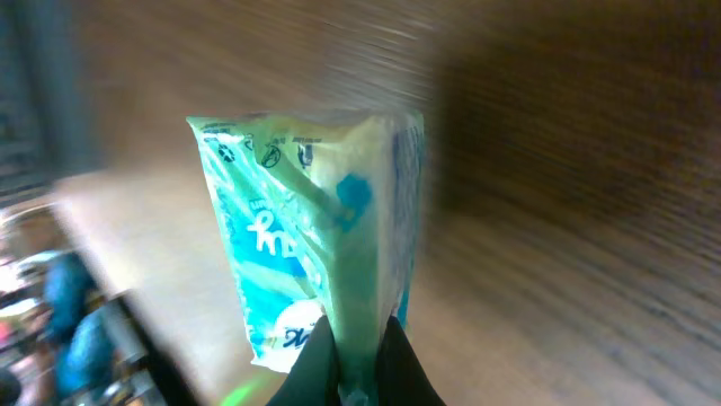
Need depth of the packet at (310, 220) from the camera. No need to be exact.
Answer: 7 cm
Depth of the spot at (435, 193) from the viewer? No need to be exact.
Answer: 13 cm
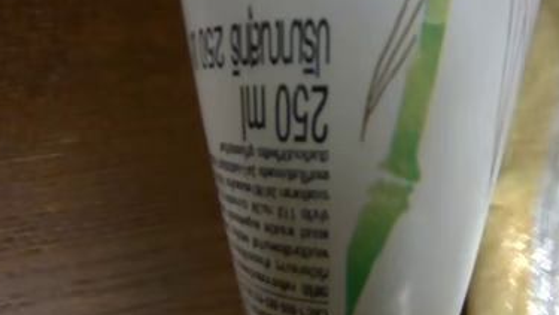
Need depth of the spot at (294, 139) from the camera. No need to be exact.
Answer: 9 cm
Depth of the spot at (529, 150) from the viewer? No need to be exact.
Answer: 12 cm
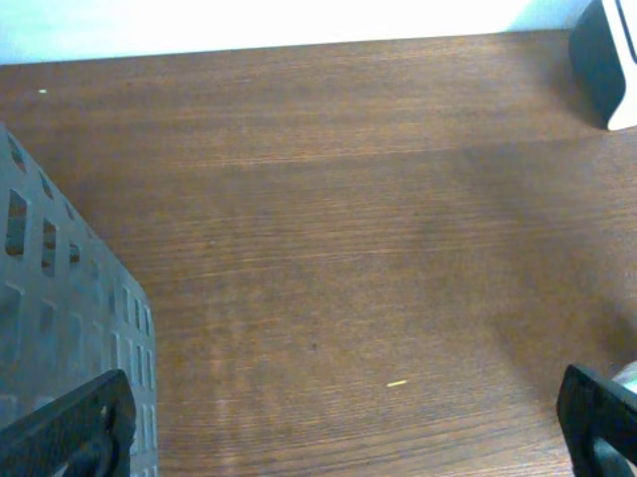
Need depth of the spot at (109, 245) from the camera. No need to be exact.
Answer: 39 cm
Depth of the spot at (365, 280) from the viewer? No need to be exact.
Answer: 37 cm
